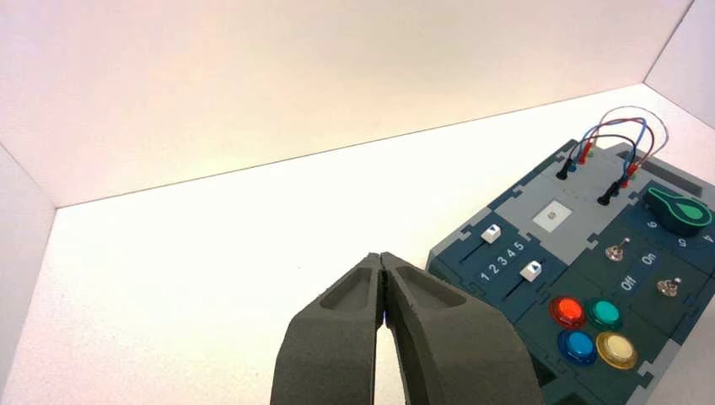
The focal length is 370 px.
dist the surface at (538, 173) to the surface at (459, 248) ... 171mm
distance the surface at (93, 97) to the surface at (204, 58) ... 132mm
the surface at (40, 354) range from camera ... 367mm
depth excess of the surface at (179, 180) over the surface at (93, 97) ... 111mm
